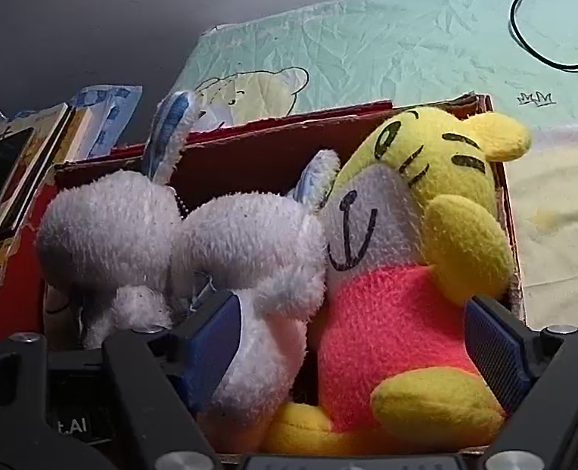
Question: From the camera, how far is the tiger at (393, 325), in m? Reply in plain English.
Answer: Along the camera's viewing axis, the tiger at (393, 325) is 0.219 m out.

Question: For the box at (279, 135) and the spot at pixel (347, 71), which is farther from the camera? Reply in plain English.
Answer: Out of the box at (279, 135) and the spot at pixel (347, 71), the one further from the camera is the spot at pixel (347, 71).

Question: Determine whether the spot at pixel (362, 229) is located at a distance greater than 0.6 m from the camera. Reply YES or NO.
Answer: NO.

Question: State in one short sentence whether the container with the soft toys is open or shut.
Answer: The container is open.

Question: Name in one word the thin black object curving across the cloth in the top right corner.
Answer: Cable

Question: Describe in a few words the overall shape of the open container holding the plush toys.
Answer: Rectangular

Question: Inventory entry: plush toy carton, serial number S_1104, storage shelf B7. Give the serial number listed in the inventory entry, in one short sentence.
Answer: The serial number is S_1104.

